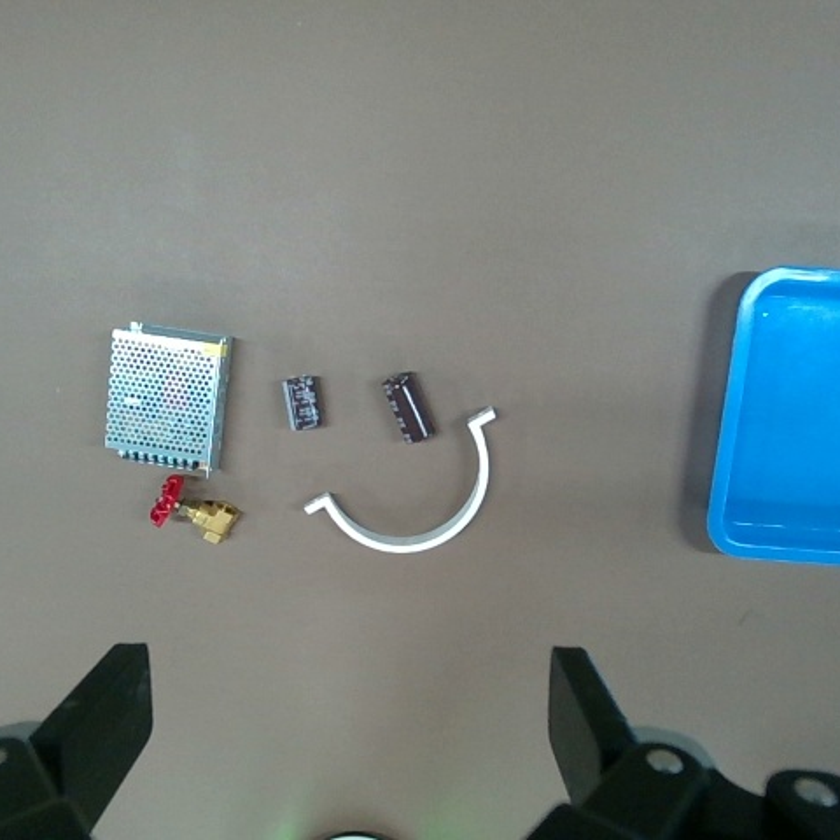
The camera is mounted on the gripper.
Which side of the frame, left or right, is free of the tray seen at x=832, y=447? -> left
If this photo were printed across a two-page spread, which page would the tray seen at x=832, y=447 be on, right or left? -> right
